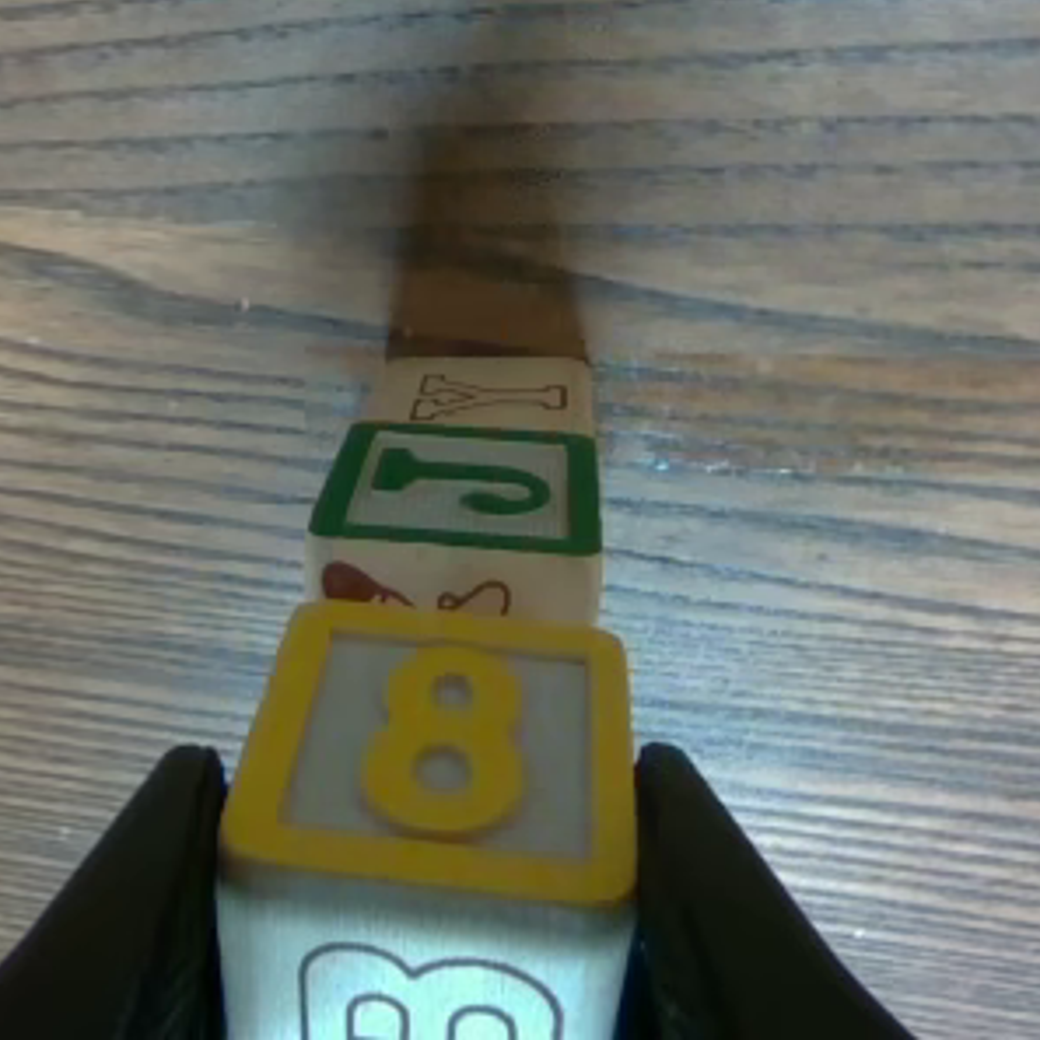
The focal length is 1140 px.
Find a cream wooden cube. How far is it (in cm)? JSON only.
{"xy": [453, 516], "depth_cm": 12.1}
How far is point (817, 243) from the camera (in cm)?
15.3
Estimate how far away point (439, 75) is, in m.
0.152
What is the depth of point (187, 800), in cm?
8.0
